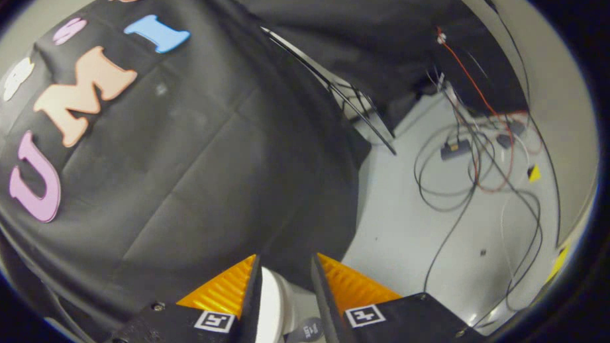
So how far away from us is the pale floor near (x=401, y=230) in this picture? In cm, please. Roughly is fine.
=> 56 cm.
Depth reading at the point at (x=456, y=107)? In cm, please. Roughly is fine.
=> 70 cm.
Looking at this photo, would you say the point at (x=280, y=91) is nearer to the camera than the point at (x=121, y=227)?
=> Nope.
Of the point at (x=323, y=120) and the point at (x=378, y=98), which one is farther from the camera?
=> The point at (x=378, y=98).
